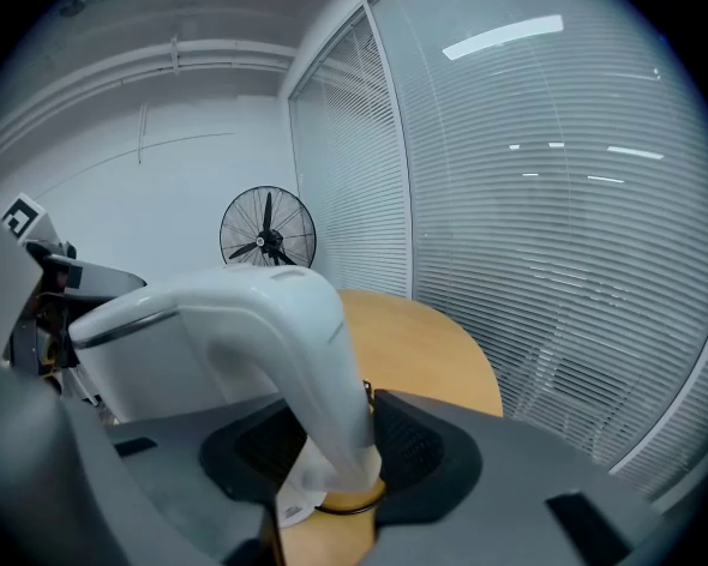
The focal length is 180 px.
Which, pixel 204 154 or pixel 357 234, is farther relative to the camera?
pixel 204 154

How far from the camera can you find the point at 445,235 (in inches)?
24.28

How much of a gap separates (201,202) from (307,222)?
1.008 meters

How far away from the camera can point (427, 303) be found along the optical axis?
2.419 ft

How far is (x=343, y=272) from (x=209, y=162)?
1.534m

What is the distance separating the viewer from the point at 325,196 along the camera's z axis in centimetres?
116.1

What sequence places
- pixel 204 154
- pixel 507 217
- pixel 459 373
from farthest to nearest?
pixel 204 154
pixel 507 217
pixel 459 373

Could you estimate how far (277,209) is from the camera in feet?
3.807

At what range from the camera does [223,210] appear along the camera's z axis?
1.285 m

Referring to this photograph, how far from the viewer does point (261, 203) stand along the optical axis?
113.1cm

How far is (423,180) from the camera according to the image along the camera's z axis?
62.9 centimetres

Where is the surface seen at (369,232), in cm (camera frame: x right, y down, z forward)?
(7.8, -26.4, 92.3)

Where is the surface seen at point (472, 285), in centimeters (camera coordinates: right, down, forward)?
(41.3, 0.6, 57.6)

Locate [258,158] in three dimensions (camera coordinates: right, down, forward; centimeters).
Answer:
(-83.4, -112.7, 134.0)

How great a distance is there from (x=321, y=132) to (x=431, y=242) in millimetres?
1068

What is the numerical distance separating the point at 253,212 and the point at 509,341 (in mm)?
1554

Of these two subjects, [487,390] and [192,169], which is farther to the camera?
[192,169]

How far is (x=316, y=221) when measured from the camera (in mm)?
1338

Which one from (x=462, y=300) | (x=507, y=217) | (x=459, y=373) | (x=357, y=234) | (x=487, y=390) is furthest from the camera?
(x=357, y=234)

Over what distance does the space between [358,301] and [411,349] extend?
36.9 centimetres

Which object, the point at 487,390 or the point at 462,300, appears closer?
the point at 487,390

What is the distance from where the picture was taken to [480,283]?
55.1 cm

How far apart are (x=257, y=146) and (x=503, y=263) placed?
1962 millimetres
